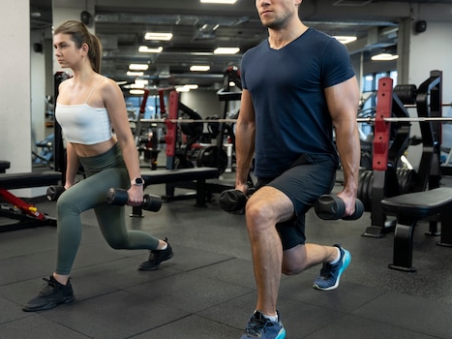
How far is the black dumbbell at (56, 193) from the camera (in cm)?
236.3
